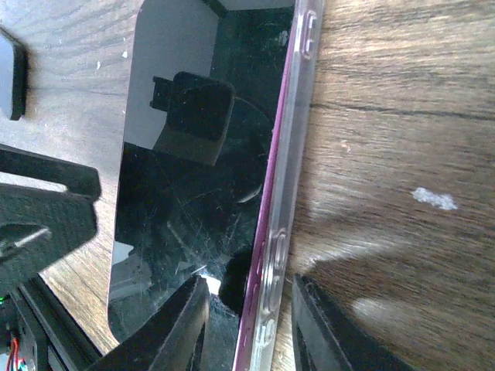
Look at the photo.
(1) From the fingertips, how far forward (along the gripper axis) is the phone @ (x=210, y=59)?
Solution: 35 mm.
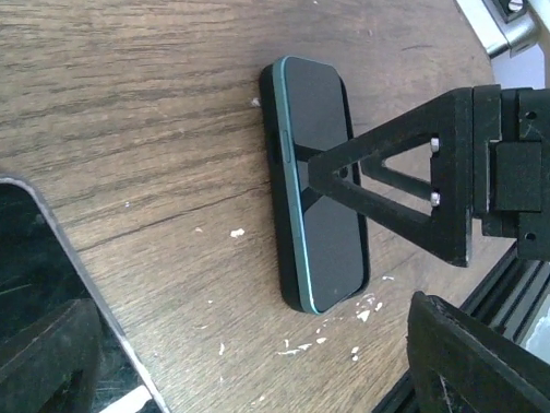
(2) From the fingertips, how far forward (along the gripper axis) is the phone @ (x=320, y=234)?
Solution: 138 mm.
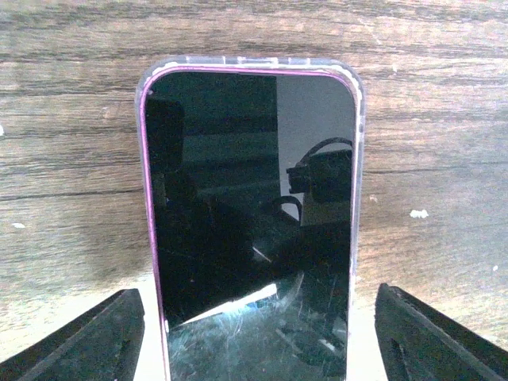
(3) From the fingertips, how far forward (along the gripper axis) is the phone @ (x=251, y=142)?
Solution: 28 mm.
